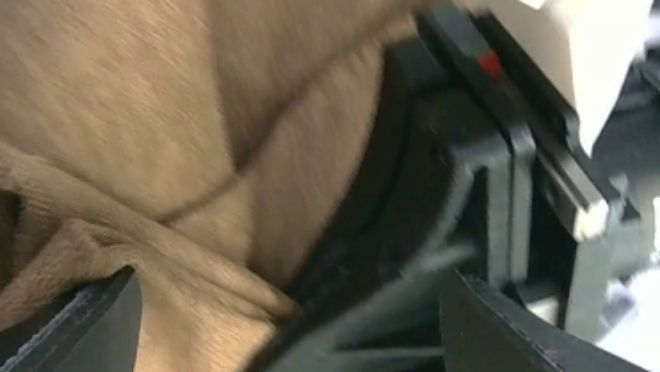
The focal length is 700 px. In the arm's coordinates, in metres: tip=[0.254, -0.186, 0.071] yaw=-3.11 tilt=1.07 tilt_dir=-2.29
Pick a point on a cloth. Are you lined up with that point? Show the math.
Cloth: at (182, 2)
Spot straight below the gripper: (157, 256)
Error right in the picture ≈ 0.008 m
Error up in the picture ≈ 0.062 m
Picture right, in the arm's axes = (cos(yaw), sin(yaw)) = (cos(-3.11), sin(-3.11)) = (-1.000, -0.032)
Picture up, in the arm's axes = (-sin(yaw), cos(yaw)) = (0.032, -1.000)
Move = error right × picture right + error up × picture up = 0.008 × (-1.000, -0.032) + 0.062 × (0.032, -1.000) = (-0.006, -0.062) m
Goal = tip + move = (0.254, -0.186) + (-0.006, -0.062) = (0.248, -0.248) m
Length of the move = √((-0.006)² + (-0.062)²) = 0.062 m
Lined up (within 0.02 m)? 0.062 ≥ 0.02, so no
